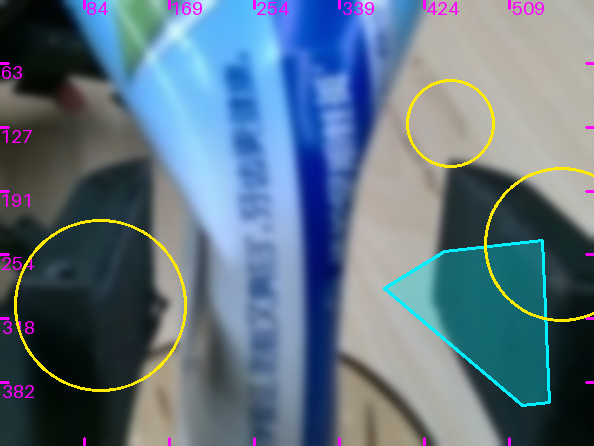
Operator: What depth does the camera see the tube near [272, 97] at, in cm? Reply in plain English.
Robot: The camera's distance to the tube near [272, 97] comes out to 8.5 centimeters.
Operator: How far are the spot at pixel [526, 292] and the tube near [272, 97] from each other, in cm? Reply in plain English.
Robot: The actual distance between the spot at pixel [526, 292] and the tube near [272, 97] is close to 3.6 centimeters.
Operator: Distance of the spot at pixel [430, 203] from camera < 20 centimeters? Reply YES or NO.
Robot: NO
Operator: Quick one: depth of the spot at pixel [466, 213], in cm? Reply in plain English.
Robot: The spot at pixel [466, 213] appears at a camera distance of 9.7 centimeters.
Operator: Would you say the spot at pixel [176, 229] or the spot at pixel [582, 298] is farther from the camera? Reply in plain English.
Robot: Depth comparison of the spot at pixel [176, 229] and the spot at pixel [582, 298]: the farther is the spot at pixel [176, 229].
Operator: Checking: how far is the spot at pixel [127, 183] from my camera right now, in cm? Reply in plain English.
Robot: The spot at pixel [127, 183] sits 9.4 centimeters from the camera.
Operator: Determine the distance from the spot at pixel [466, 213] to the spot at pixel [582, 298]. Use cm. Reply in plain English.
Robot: Straight-line distance, the spot at pixel [466, 213] to the spot at pixel [582, 298]: 2.6 centimeters.
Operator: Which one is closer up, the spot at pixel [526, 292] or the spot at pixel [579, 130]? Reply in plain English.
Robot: Depth-wise, of the spot at pixel [526, 292] and the spot at pixel [579, 130], the nearer is the spot at pixel [526, 292].
